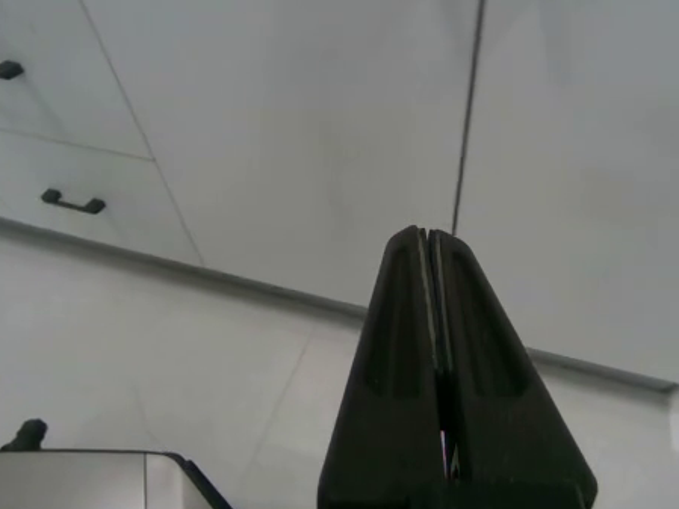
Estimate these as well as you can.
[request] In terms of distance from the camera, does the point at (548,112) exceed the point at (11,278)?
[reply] no
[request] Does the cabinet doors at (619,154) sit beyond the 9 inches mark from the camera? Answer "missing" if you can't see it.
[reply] yes
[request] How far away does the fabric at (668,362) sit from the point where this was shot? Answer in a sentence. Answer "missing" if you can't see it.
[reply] missing
